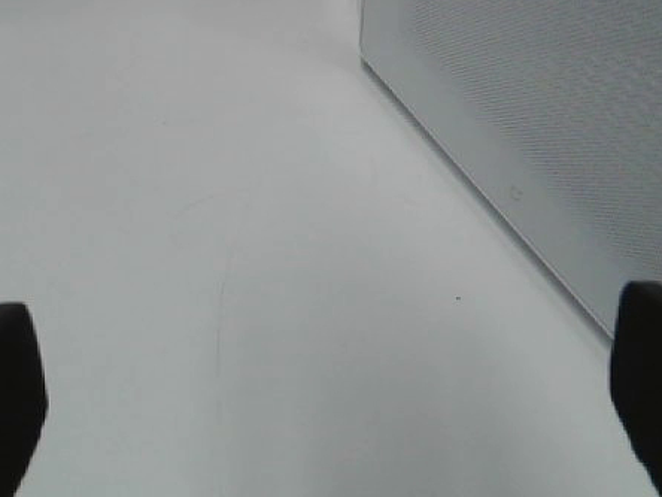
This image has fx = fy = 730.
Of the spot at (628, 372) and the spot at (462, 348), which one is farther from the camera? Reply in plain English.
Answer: My answer is the spot at (462, 348).
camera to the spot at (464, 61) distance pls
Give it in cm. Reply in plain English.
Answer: Looks like 42.5 cm.
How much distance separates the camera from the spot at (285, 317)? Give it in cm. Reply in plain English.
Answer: Its depth is about 42.0 cm.
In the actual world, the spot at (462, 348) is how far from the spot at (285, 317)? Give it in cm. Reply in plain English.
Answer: Around 10.0 cm, point to point.
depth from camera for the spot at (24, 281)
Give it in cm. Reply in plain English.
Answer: Around 43.1 cm.
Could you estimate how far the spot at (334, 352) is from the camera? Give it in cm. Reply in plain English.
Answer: The depth is 40.8 cm.
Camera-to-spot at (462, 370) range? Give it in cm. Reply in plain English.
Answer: 40.5 cm, roughly.
